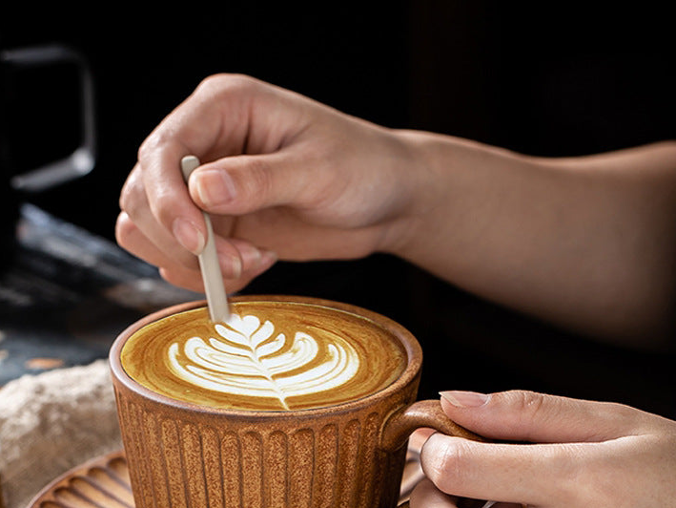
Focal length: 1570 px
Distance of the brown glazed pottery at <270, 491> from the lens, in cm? ~44.7 cm.
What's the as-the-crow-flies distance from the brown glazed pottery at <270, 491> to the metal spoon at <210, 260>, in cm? ~10.9 cm.
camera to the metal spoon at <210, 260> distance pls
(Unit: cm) ~52.6 cm.
